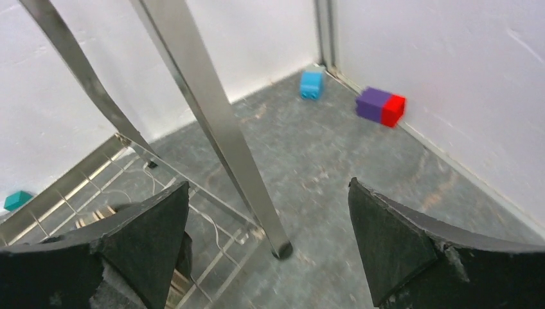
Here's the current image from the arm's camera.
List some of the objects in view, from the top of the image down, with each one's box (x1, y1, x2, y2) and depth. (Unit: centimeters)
blue block: [299, 70, 324, 100], 44.6 cm
purple block: [356, 88, 392, 123], 37.9 cm
red block: [380, 95, 406, 127], 36.1 cm
metal wire rack: [3, 147, 267, 308], 31.9 cm
blue block: [4, 191, 32, 211], 45.5 cm

